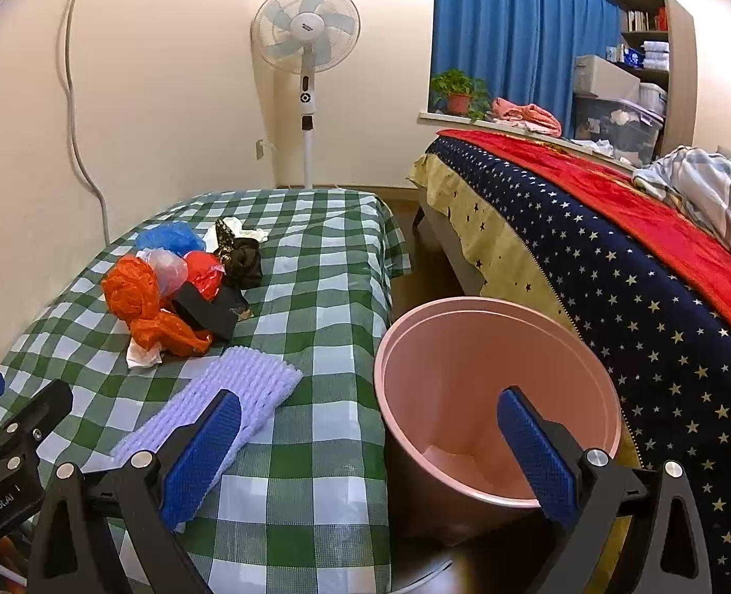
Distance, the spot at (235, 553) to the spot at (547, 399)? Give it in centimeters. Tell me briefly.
Close to 35.5 cm.
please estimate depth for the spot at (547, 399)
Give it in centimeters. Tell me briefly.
The camera is 32.4 cm from the spot at (547, 399).
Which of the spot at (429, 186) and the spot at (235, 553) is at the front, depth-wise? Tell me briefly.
Closer: the spot at (235, 553)
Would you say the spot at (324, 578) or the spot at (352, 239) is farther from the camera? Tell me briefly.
I think the spot at (352, 239).
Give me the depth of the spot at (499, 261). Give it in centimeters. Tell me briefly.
Depth: 49.0 cm.
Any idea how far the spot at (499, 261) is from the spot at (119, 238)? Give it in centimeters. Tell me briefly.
Close to 66.0 cm.
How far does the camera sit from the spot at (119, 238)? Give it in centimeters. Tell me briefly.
I'd estimate 43.5 cm.
